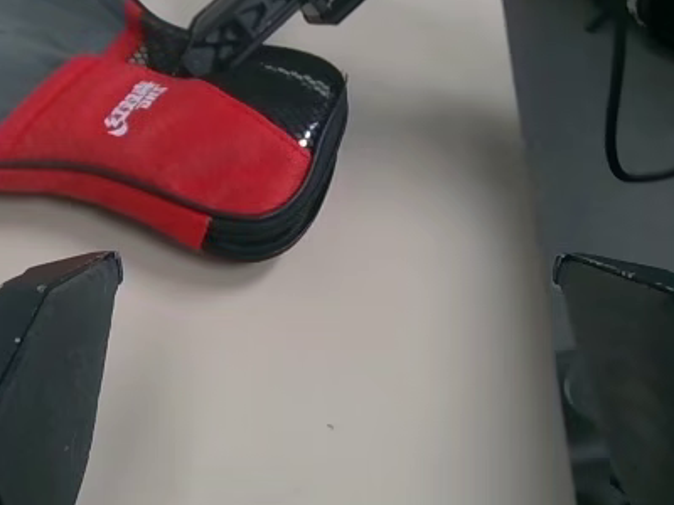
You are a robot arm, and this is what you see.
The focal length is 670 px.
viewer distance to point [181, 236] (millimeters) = 248
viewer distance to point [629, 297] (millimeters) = 88
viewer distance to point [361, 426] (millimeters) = 234
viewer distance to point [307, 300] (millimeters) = 264
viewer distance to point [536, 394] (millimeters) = 268
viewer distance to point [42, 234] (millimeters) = 248
